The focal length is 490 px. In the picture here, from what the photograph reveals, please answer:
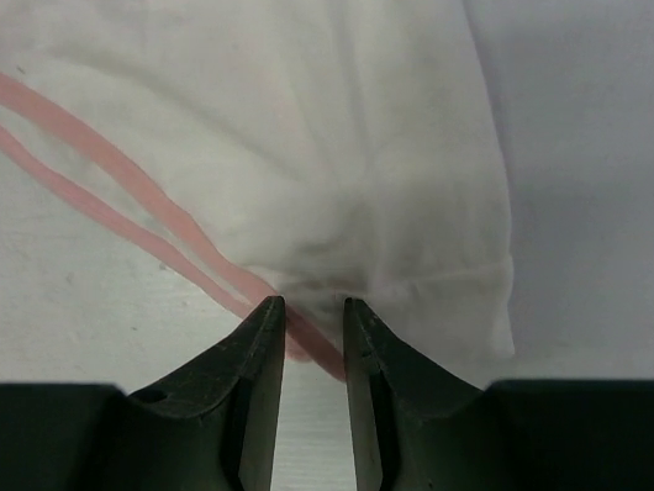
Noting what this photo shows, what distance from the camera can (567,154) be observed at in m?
0.140

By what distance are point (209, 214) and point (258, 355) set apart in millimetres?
72

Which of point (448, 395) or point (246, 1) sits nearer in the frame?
point (448, 395)

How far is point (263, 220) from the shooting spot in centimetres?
15.2

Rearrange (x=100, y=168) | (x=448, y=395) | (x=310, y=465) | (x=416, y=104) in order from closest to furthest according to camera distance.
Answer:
(x=448, y=395), (x=416, y=104), (x=100, y=168), (x=310, y=465)

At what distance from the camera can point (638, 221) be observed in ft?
0.470

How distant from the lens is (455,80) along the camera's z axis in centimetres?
13.6

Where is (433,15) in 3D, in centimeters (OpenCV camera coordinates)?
(2.9, -6.4, 13.3)

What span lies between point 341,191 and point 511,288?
0.199ft

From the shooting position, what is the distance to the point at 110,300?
17.4 centimetres

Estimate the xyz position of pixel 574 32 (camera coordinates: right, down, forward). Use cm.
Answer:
(6.7, -5.7, 13.1)

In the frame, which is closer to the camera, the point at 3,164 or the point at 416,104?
the point at 416,104

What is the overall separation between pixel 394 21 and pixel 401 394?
10.5cm

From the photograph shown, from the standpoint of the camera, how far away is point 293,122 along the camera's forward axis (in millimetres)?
145

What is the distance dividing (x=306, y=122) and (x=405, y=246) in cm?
4.8

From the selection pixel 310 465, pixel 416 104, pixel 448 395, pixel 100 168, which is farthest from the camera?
pixel 310 465

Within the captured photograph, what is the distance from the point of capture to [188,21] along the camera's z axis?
0.466ft

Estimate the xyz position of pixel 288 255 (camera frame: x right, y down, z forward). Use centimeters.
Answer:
(-1.2, 0.3, 15.3)

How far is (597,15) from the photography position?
0.423ft

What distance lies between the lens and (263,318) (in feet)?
0.394

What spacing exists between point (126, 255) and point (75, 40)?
71 mm

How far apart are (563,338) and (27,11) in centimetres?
19.8

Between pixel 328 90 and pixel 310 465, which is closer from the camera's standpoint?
pixel 328 90
